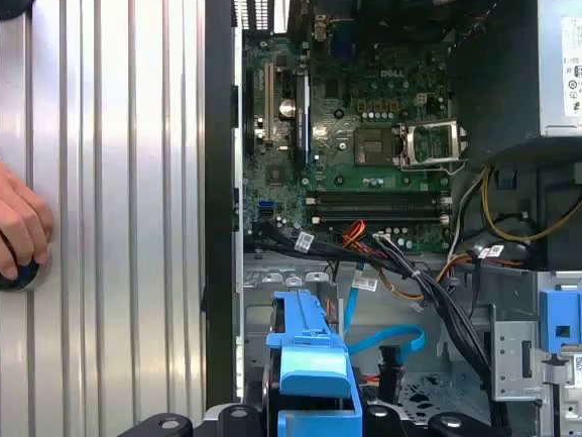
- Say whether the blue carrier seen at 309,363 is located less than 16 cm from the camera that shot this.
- Yes.
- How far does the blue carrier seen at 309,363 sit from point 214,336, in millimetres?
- ~183 mm.
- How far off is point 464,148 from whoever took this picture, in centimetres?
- ~43.2 cm.
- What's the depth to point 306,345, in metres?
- ~0.125 m.
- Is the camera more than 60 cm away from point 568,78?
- No.
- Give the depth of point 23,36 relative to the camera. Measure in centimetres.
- ~45.8 cm.
